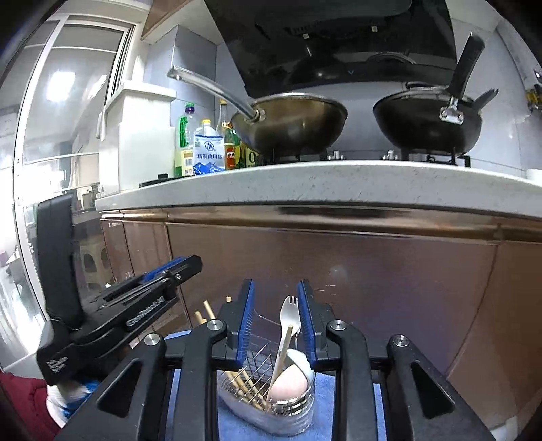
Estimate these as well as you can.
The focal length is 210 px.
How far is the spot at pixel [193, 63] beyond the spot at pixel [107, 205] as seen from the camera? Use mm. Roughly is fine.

Around 175 millimetres deeper.

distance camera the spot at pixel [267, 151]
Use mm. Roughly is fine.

It's roughly 543 millimetres from the lens.

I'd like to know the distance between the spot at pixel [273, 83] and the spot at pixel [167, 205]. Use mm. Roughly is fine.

Looks like 681 millimetres.

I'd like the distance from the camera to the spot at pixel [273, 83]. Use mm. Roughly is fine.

Depth: 704 millimetres.

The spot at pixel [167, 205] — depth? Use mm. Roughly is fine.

The depth is 361 millimetres.

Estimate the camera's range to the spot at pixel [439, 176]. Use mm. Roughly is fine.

I'd say 166 millimetres.

